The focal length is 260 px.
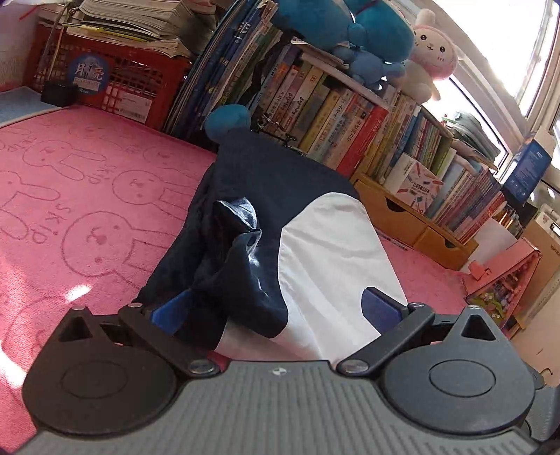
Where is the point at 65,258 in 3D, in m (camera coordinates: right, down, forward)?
(-0.152, 0.022, 0.141)

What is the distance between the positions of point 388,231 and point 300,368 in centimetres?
56.5

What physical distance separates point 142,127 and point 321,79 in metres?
0.33

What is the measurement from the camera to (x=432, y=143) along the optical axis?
21.41 inches

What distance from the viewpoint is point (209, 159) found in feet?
1.32

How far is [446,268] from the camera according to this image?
0.63m

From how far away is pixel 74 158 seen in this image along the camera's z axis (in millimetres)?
224

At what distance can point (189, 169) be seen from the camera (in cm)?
34.4

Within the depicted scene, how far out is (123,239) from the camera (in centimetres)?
18.7

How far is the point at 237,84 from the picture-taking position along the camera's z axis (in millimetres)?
394

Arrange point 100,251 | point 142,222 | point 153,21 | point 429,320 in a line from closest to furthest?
point 429,320
point 100,251
point 142,222
point 153,21

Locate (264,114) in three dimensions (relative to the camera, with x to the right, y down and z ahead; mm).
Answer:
(-26, -204, 446)

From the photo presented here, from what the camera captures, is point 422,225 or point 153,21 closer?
point 153,21

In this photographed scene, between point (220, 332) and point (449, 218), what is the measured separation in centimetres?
69.3

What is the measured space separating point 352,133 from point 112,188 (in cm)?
43.9

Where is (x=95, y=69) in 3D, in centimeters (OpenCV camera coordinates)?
(-32.0, -27.6, 31.0)

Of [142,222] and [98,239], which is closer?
[98,239]

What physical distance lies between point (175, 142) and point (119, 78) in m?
0.16

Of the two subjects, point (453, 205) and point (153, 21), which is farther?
point (453, 205)

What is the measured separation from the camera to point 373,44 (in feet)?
1.31

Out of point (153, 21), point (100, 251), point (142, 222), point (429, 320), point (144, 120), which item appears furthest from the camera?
point (144, 120)

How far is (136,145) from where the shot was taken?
32.1 cm

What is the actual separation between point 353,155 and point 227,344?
0.44 m
